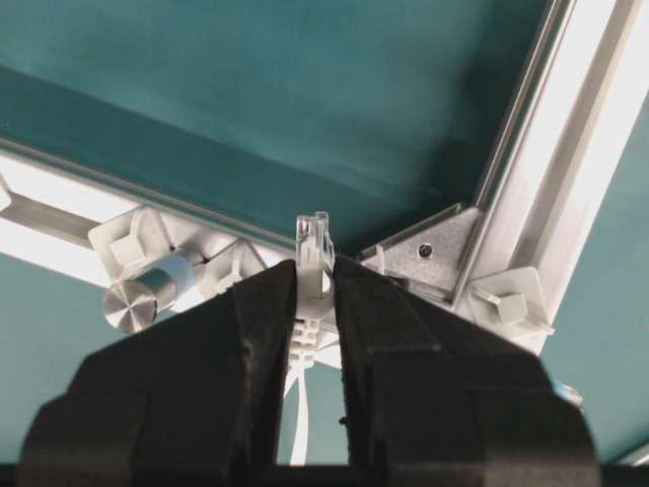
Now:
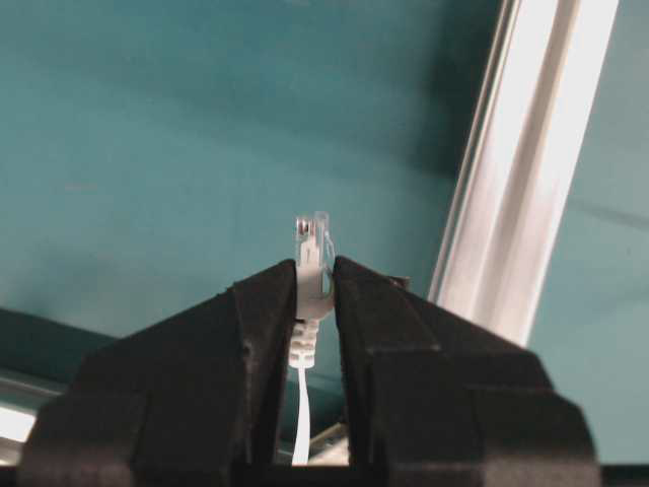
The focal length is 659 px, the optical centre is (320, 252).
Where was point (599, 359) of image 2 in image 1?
out of view
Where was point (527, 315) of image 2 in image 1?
[632, 112]
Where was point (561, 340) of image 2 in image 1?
[644, 169]
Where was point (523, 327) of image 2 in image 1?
[626, 125]
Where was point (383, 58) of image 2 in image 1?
out of view
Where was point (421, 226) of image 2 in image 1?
[511, 29]
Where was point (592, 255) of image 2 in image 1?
out of view
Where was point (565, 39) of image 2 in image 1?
out of view
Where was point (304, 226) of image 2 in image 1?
moved
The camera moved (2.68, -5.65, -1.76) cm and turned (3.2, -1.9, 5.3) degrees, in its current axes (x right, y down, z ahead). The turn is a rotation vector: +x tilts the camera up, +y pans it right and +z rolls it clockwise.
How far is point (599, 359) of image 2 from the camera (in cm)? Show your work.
In image 1: out of view, so can't triangulate
Depth: about 23.3 cm
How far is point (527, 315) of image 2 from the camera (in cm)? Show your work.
In image 1: (632, 112)
Lens distortion: small
Without the rotation = (632, 112) rotated by (-3.2, 1.9, -5.3) degrees = (643, 119)
Disparity in y = 119 - 315 = -196 px
Pixels from centre = 119 - 252 = -133 px
Depth = (focal length * move down - pixels from centre * move ahead) / disparity = (659 * (-5.65) - (-133) * (-1.76)) / (-196) = (-3723.35 - 234.08) / (-196) = -3957.43 / (-196) = 20.2 cm
